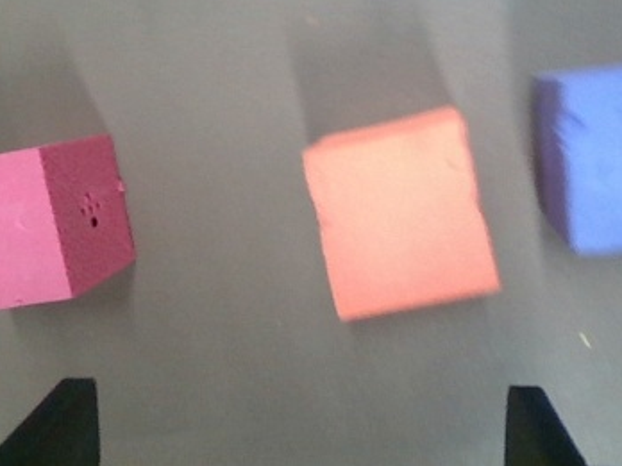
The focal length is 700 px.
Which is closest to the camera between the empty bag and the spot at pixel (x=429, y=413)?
Not in frame.
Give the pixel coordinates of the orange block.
(x=399, y=213)
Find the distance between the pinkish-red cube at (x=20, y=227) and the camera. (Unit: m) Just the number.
0.272
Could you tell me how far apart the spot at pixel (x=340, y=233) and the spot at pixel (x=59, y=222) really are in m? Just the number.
0.109
